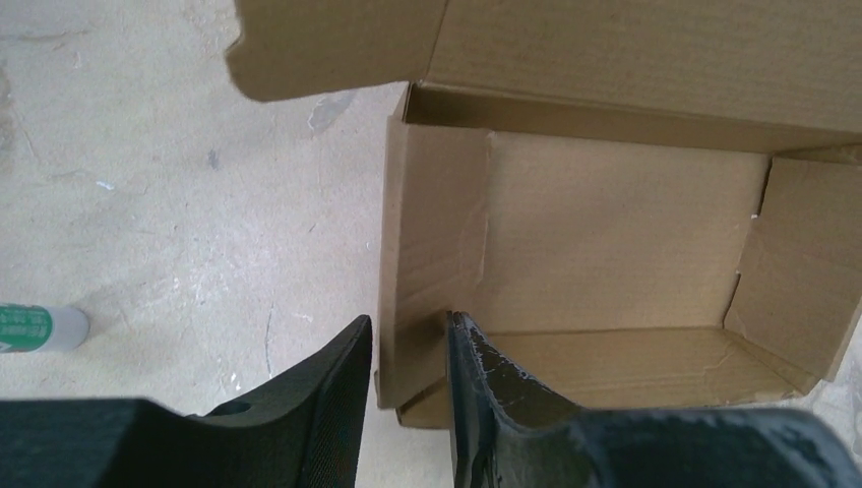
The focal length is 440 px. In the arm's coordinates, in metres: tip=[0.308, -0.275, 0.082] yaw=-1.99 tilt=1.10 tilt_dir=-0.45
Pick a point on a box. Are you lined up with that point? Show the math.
Box: at (623, 195)
Spot straight below the gripper: (414, 319)
Gap right in the picture ≈ 0.092 m
Gap up in the picture ≈ 0.057 m
Picture right, in the arm's axes = (cos(yaw), sin(yaw)) = (cos(-1.99), sin(-1.99)) = (-0.407, -0.913)
Picture up, in the arm's axes = (-sin(yaw), cos(yaw)) = (0.913, -0.407)
Move = gap right × picture right + gap up × picture up = 0.092 × (-0.407, -0.913) + 0.057 × (0.913, -0.407) = (0.015, -0.107) m
New position = tip + move = (0.308, -0.275) + (0.015, -0.107) = (0.323, -0.382) m
Distance to move = √(0.015² + (-0.107)²) = 0.108 m
Lined up (within 0.02 m)? 0.108 ≥ 0.02, so no
